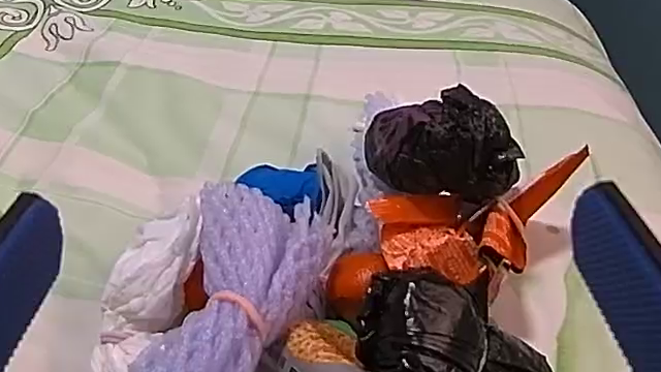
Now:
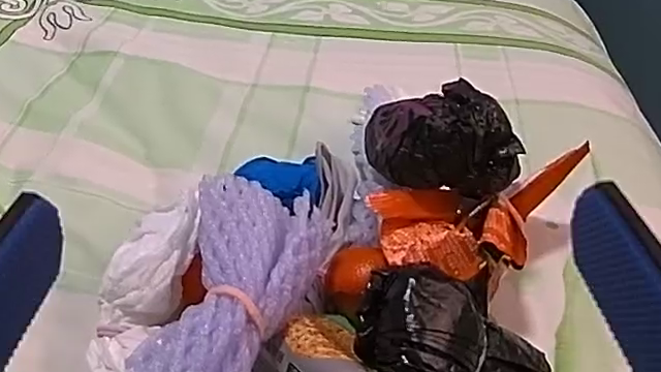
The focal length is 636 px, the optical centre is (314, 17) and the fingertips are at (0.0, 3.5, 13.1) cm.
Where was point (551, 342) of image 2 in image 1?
[552, 346]
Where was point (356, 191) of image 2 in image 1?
[357, 197]
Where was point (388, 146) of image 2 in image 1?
[388, 152]
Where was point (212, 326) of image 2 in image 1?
[214, 332]
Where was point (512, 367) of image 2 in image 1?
[513, 370]
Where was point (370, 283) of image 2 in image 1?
[370, 288]
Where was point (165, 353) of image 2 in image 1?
[168, 359]
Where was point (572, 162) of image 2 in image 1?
[572, 166]
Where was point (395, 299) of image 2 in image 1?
[395, 303]
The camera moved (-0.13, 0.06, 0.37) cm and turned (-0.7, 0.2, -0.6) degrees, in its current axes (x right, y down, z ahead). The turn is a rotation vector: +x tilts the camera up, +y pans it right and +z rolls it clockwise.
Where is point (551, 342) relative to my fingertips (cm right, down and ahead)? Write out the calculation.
In image 1: (552, 346)
Lens distortion: too large to triangulate
Depth by eye ~ 28.9 cm
Right of the camera ~ 12.6 cm
Down from the camera ~ 17.3 cm
From the fingertips = (right, down, depth) - fingertips = (12.6, 17.3, 28.9) - (0.0, 3.5, 13.1) = (12.6, 13.8, 15.8) cm
Between the fingers? no
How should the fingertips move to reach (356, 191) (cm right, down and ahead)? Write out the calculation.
In image 1: (357, 197)
Lens distortion: small
With the camera's turn undone = (357, 197) rotated by (0.7, -0.2, 0.6) degrees = (353, 189)
Disparity in x = 353 - 356 = -3 px, too small to triangulate
Depth by eye ~ 35.6 cm
Right of the camera ~ 2.4 cm
Down from the camera ~ 10.0 cm
From the fingertips = (right, down, depth) - fingertips = (2.4, 10.0, 35.6) - (0.0, 3.5, 13.1) = (2.4, 6.5, 22.5) cm
Between the fingers? no
